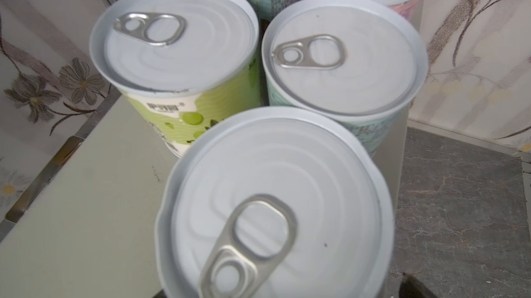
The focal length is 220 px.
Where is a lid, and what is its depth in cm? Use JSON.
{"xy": [278, 159], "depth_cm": 7.9}
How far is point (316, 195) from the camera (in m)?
0.074
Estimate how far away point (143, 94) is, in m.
0.088
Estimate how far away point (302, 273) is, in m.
0.064
